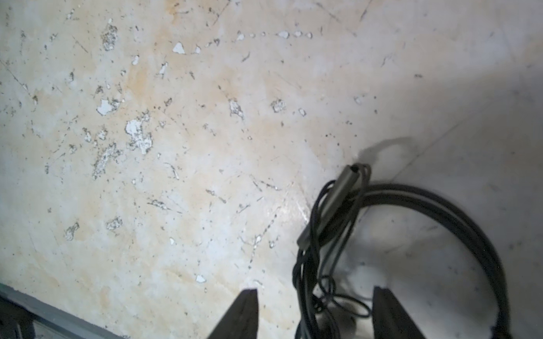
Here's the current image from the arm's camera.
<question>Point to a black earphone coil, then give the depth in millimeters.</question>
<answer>column 330, row 206, 102 mm</answer>
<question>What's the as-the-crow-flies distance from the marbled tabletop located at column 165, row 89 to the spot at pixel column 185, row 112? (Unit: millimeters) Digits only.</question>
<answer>18</answer>
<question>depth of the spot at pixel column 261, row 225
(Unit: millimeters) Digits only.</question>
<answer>134</answer>
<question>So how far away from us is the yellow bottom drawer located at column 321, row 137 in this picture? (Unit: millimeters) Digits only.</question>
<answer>Not in this picture.</answer>
